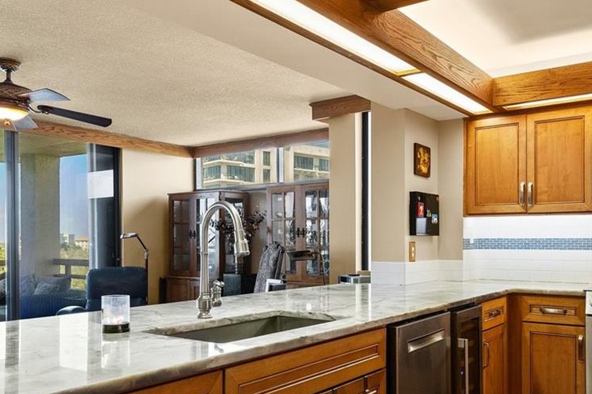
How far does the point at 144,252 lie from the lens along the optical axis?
7.48m

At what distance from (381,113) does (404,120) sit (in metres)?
0.22

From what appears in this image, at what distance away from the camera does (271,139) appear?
6.96m

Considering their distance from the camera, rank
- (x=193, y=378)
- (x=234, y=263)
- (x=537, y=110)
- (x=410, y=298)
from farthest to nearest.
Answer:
(x=234, y=263) → (x=537, y=110) → (x=410, y=298) → (x=193, y=378)

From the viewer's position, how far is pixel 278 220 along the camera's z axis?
21.1ft

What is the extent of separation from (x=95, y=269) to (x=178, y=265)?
149 centimetres

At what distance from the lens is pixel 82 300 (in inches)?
259

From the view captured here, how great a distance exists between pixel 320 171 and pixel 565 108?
10.3 feet

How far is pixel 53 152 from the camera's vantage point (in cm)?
672

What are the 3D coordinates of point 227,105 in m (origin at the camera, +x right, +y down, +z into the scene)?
(-0.63, -0.85, 5.50)

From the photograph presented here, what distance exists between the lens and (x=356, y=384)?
7.01ft

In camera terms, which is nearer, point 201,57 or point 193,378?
point 193,378

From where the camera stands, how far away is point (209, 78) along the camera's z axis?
15.3 feet

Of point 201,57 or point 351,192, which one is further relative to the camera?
point 351,192

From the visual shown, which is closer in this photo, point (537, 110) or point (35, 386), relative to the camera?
point (35, 386)

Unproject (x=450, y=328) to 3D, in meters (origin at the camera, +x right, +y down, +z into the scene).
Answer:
(0.82, 0.70, 2.90)

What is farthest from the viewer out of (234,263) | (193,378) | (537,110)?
(234,263)

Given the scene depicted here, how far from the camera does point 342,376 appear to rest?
6.73 feet

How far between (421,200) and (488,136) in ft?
2.46

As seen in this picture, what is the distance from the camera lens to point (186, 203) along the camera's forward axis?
7.38 m

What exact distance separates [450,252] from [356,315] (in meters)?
2.32

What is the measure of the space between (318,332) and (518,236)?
2893mm

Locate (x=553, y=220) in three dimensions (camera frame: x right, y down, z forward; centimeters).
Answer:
(195, 19, 417)
